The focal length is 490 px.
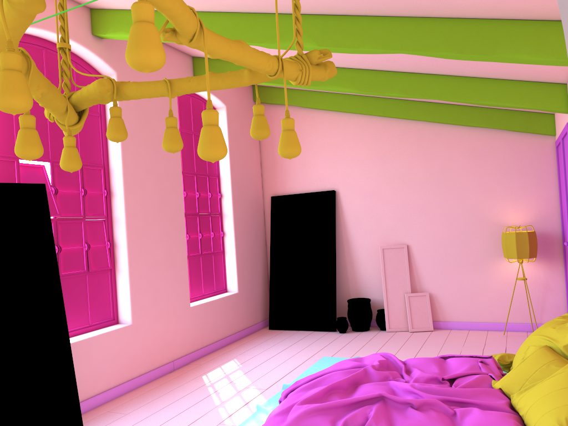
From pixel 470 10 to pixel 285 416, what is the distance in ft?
10.6

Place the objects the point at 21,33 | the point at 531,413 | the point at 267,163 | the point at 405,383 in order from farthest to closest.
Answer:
the point at 267,163 > the point at 405,383 > the point at 531,413 > the point at 21,33

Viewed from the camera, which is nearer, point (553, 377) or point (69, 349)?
point (553, 377)

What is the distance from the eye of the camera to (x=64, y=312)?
4.20m

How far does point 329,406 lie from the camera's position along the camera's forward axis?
3394 millimetres

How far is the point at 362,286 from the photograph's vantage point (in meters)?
7.82

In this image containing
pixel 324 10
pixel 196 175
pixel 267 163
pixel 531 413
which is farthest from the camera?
pixel 267 163

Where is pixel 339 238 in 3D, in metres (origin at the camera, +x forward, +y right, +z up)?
(7.97, 0.89, -0.33)

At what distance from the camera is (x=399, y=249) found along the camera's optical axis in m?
7.48

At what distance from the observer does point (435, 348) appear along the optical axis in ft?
20.7

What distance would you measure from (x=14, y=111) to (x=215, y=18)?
11.5ft

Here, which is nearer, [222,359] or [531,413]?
[531,413]

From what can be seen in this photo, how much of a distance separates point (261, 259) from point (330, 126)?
2498 millimetres

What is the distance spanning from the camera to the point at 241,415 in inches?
176

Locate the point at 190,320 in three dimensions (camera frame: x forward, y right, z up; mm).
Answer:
(6448, -1225, -1340)

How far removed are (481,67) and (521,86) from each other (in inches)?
22.1

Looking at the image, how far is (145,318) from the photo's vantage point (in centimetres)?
567

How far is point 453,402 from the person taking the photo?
346 centimetres

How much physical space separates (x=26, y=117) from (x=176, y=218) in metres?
4.46

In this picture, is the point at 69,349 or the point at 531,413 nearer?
the point at 531,413

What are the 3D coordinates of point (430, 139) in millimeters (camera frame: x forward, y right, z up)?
(7329, 2186, 1180)

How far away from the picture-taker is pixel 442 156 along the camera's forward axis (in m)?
7.26

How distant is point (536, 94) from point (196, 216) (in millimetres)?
4522
